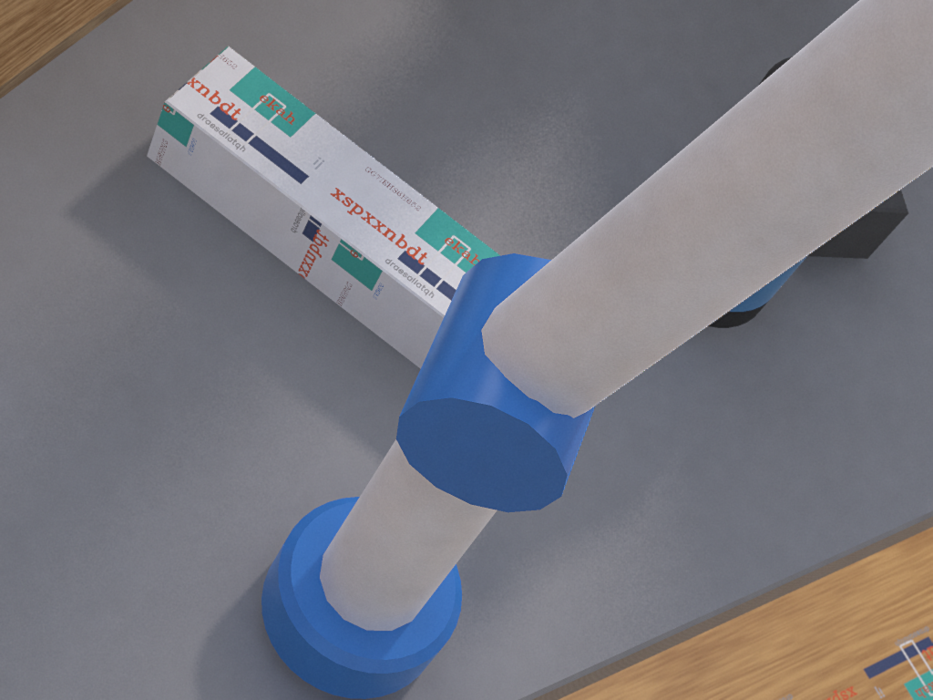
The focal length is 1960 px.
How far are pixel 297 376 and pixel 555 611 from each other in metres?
0.147

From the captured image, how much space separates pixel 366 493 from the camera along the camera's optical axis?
0.701 meters

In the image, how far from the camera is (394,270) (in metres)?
0.824

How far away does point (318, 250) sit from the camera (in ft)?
2.751

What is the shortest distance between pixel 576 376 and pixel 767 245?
3.55 inches

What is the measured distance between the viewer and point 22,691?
72.4 cm

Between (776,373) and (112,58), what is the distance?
13.32 inches

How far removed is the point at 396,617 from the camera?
2.412 feet

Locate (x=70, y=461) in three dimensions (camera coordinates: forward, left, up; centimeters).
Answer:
(77.8, 15.7, -4.4)

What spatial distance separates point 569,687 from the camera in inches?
32.00

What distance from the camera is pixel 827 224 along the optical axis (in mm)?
501

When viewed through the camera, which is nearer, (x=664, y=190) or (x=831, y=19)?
(x=664, y=190)

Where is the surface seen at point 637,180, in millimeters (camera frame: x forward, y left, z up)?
(951, -83, 82)

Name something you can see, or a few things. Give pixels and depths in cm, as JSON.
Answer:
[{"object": "box", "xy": [316, 200], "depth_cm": 82.9}]

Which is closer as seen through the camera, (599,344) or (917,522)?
(599,344)

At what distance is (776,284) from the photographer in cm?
89.7

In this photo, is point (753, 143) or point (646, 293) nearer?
point (753, 143)

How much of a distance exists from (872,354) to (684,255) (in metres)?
0.441
